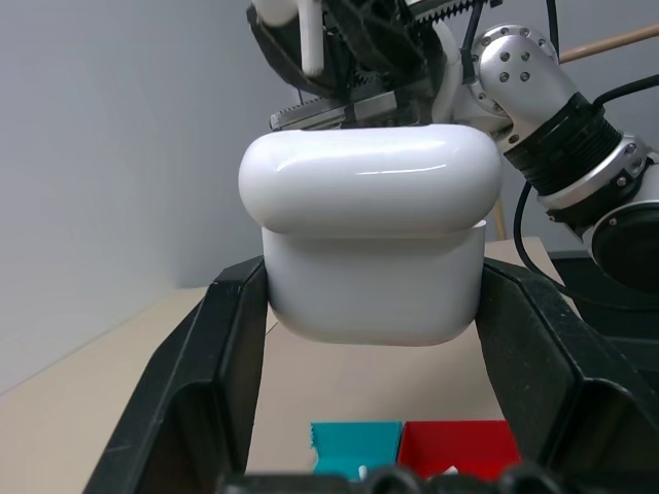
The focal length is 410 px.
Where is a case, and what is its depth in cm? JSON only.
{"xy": [371, 248], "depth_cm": 8.5}
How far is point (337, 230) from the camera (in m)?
0.077
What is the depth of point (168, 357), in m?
0.063
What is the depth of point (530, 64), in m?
0.238
